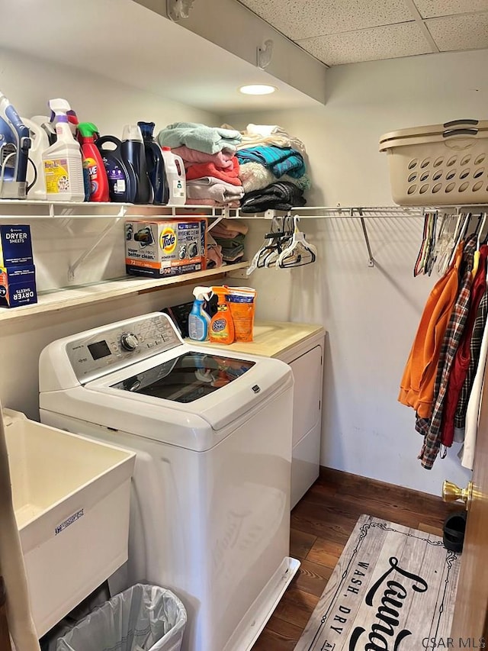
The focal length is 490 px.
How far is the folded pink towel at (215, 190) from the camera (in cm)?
216.8
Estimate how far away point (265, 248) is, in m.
2.402
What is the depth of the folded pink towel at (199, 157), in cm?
209.6
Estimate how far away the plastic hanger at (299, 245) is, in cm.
244.3
